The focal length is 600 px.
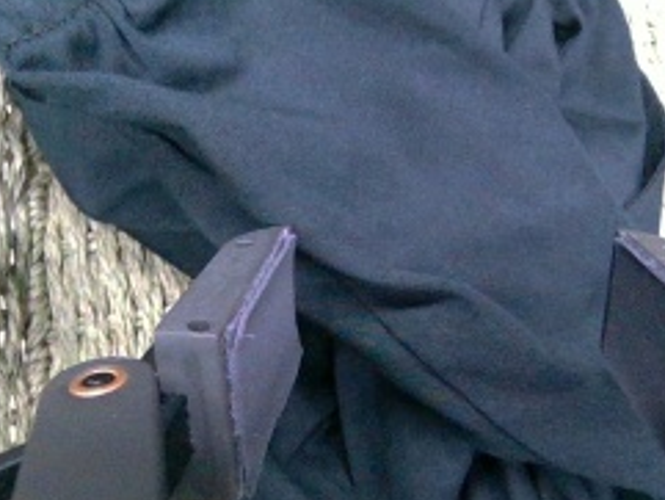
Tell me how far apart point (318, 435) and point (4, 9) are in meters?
0.10

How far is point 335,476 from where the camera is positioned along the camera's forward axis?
13.5 centimetres

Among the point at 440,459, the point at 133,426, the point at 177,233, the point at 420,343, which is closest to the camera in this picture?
the point at 133,426

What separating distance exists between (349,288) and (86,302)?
4.66 inches

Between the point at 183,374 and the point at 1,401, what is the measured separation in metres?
0.12

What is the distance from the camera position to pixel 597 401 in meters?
0.10

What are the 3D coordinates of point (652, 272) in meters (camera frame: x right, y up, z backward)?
(0.048, -0.003, -0.084)

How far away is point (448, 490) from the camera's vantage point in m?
0.12

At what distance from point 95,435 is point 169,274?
12.8 cm

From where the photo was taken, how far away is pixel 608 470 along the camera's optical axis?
0.11m

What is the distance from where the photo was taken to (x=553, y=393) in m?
0.10

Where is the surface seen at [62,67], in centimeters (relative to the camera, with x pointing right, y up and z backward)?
(-3.9, 2.7, -9.5)

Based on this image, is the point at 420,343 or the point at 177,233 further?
the point at 177,233

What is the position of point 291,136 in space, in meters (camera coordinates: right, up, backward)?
(-0.006, 0.018, -0.101)

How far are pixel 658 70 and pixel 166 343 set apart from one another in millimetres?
187

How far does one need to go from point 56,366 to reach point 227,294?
5.10 inches

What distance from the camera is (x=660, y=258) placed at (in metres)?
0.09

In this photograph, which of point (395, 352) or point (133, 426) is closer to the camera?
point (133, 426)

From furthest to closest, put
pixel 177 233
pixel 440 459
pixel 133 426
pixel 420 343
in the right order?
pixel 177 233
pixel 440 459
pixel 420 343
pixel 133 426

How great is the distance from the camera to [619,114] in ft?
0.56

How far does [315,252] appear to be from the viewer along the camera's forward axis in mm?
99

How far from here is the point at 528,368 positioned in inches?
3.82

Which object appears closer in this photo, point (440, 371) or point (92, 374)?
point (92, 374)
